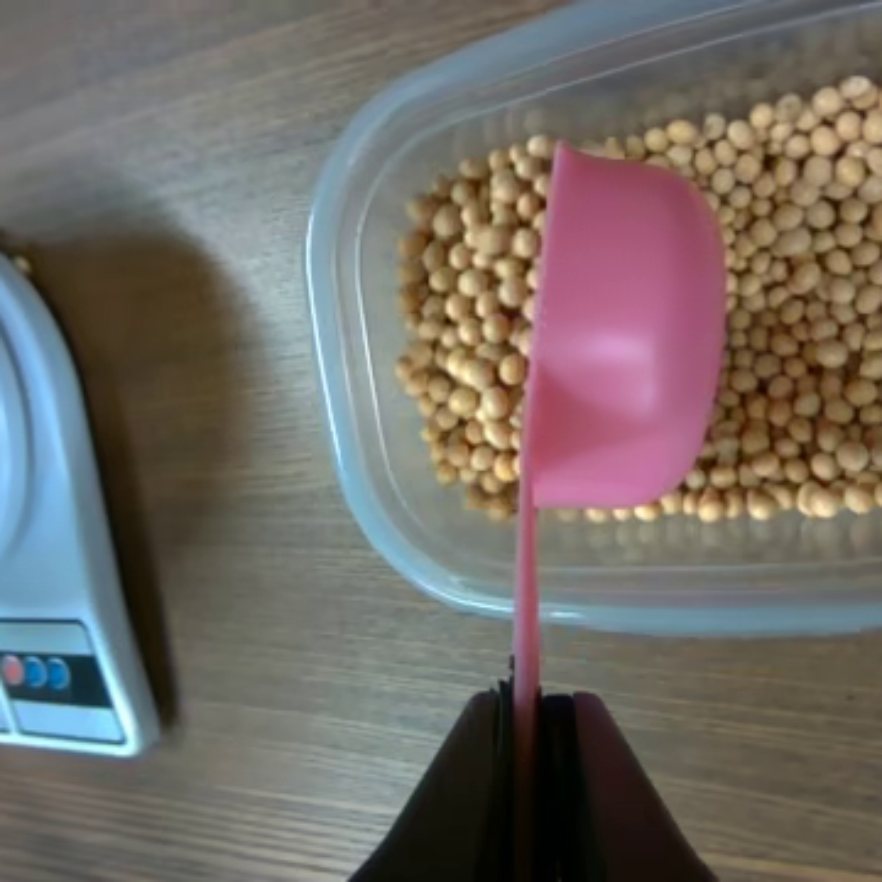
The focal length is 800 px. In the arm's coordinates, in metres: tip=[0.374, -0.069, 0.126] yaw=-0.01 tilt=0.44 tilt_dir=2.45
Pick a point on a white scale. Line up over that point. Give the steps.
White scale: pixel (3, 648)
Spot straight below the gripper: (673, 544)
Gap right in the image: about -0.281 m
Gap up in the image: about -0.088 m
Image right, in the arm's axes = (cos(yaw), sin(yaw)) = (cos(-0.01), sin(-0.01)) = (1.000, -0.010)
Image up, in the arm's axes = (-sin(yaw), cos(yaw)) = (0.010, 1.000)
Move = gap right * image right + gap up * image up = -0.281 * (1.000, -0.010) + (-0.088) * (0.010, 1.000) = (-0.282, -0.085) m
New position = tip + move = (0.374, -0.069) + (-0.282, -0.085) = (0.092, -0.154) m
Length of the move = sqrt((-0.282)^2 + (-0.085)^2) = 0.295 m
Already lined up (within 0.02 m)? 0.295 >= 0.02, so no
